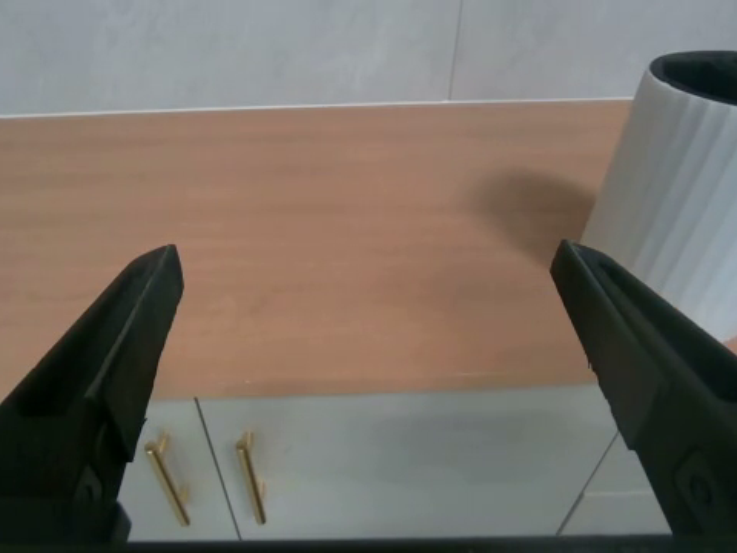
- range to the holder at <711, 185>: 14 in
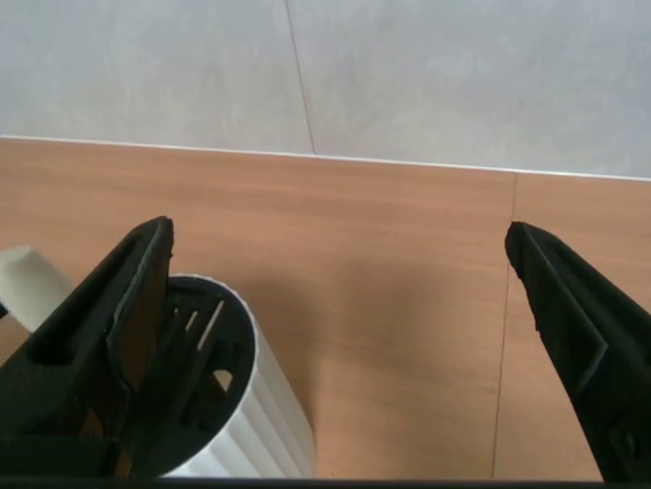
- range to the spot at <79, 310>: 4 in
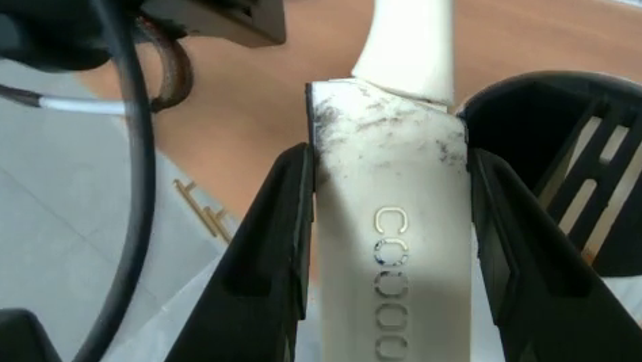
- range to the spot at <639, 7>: 24 in
